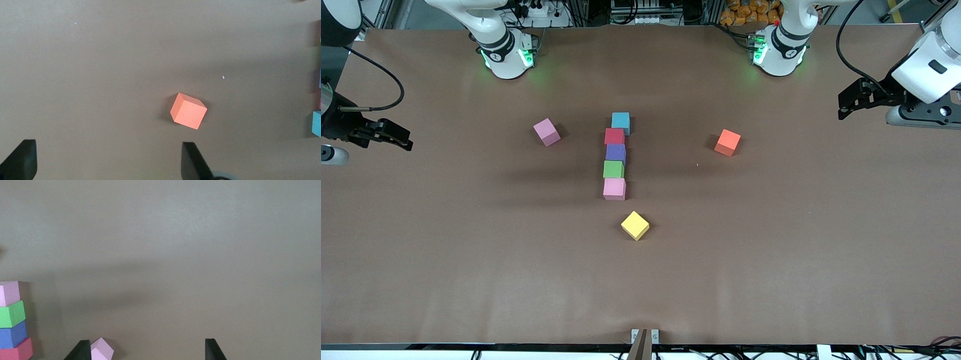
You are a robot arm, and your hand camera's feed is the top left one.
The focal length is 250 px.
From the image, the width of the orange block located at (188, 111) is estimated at 8.2 cm.
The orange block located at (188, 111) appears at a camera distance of 59.1 cm.
